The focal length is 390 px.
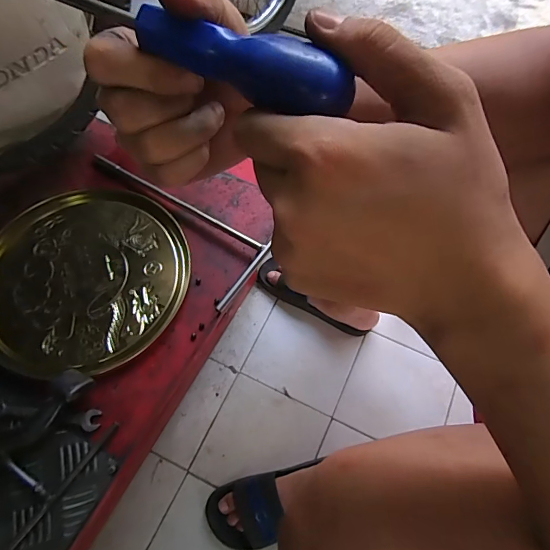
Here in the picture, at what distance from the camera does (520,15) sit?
1.425 meters

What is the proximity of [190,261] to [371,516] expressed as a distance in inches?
14.97

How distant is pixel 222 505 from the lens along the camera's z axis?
0.639m

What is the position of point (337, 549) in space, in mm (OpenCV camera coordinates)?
(33, 143, 195)

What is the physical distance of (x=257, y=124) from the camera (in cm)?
14.8

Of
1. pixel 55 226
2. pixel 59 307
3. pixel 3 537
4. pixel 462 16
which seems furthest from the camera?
pixel 462 16

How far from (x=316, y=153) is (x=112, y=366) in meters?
0.397

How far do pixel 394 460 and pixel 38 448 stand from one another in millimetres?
369

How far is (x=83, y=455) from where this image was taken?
0.400 meters

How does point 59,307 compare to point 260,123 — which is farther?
point 59,307

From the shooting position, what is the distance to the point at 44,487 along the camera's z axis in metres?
0.376

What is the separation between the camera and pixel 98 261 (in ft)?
1.654

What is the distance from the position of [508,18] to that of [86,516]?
5.986ft

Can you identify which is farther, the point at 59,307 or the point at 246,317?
the point at 246,317

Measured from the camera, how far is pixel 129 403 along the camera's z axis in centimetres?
42.2

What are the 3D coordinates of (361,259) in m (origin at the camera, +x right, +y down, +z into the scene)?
(0.033, -0.006, 0.148)

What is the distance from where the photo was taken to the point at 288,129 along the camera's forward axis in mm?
139

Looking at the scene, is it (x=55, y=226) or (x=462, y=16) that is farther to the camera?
(x=462, y=16)

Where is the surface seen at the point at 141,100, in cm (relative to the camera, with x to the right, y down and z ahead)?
(-6.0, -7.8, 17.8)

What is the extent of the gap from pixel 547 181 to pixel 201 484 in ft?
2.206

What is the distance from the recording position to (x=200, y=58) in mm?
162

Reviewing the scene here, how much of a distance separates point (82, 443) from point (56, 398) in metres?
0.060

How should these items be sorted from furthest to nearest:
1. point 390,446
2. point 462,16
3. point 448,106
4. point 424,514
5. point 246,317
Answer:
point 462,16 > point 246,317 > point 390,446 > point 424,514 > point 448,106
